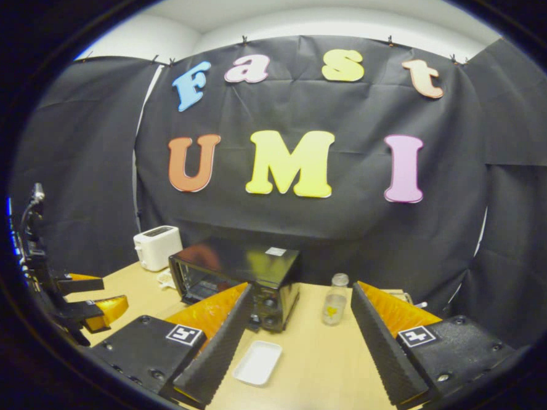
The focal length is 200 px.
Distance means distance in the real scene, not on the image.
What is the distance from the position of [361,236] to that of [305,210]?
0.26m

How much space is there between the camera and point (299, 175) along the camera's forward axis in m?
0.80

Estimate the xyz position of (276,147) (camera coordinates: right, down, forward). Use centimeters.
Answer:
(0.9, -27.7, 80.7)

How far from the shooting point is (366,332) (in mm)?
85

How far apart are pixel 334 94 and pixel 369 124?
8.51 inches

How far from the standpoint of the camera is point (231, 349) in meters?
0.08

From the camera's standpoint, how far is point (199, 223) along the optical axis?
0.94 metres

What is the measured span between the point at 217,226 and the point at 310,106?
2.457 ft

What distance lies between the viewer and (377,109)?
2.122ft

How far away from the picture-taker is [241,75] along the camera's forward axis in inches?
30.80

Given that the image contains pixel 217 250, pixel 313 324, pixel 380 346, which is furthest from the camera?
pixel 217 250

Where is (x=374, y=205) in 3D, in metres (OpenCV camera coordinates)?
(0.390, 0.002, 0.698)

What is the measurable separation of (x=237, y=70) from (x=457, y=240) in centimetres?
140.9

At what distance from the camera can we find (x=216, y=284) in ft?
1.93

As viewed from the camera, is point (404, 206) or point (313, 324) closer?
point (313, 324)

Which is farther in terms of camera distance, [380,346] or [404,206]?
[404,206]

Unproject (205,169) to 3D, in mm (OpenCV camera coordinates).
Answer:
(-330, -191, 896)

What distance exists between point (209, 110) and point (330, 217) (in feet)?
2.69

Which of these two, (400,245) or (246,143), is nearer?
(400,245)

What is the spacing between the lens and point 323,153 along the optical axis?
2.471 ft

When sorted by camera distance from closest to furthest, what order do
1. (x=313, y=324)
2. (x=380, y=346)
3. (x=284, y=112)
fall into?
(x=380, y=346)
(x=313, y=324)
(x=284, y=112)

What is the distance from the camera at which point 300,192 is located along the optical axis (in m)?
0.80

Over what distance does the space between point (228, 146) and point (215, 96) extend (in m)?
0.33
